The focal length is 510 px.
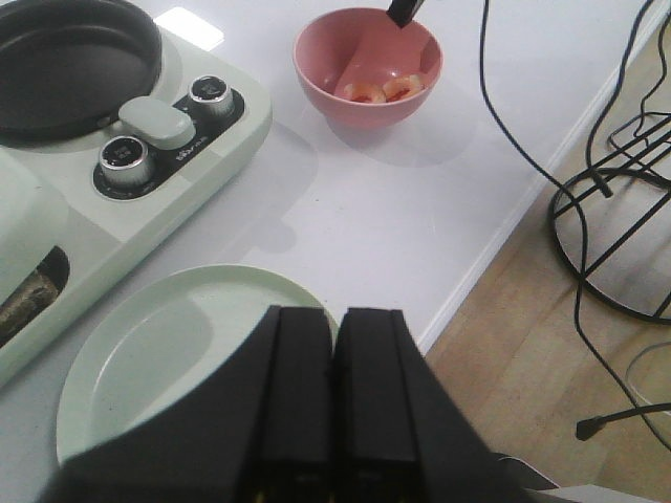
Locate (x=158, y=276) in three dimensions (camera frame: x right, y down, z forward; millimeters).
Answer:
(-136, 37, 395)

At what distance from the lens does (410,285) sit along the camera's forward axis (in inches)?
15.74

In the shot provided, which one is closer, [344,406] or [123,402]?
[344,406]

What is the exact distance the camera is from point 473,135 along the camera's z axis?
1.622 feet

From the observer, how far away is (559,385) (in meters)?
1.194

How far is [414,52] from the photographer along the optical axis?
493mm

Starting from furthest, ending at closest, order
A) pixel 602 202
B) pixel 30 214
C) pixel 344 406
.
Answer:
pixel 602 202
pixel 30 214
pixel 344 406

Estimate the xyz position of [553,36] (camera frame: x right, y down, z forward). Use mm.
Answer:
(245, -218, 587)

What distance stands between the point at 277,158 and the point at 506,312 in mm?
993

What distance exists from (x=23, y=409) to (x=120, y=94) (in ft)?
0.782

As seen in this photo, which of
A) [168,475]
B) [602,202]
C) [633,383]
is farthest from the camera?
[602,202]

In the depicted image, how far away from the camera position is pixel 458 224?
434mm

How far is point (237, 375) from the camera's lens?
8.4 centimetres

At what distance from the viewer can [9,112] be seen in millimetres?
408

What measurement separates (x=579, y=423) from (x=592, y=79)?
88.2cm

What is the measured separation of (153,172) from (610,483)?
1.151m

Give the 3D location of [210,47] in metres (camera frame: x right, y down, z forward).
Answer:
(-0.134, -0.192, 0.549)

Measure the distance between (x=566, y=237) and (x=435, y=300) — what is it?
3.825 ft

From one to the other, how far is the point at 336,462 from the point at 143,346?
314mm

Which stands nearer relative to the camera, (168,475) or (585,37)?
(168,475)

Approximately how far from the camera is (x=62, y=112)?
410 millimetres

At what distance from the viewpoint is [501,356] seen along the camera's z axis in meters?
1.226

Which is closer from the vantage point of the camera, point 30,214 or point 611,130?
point 30,214
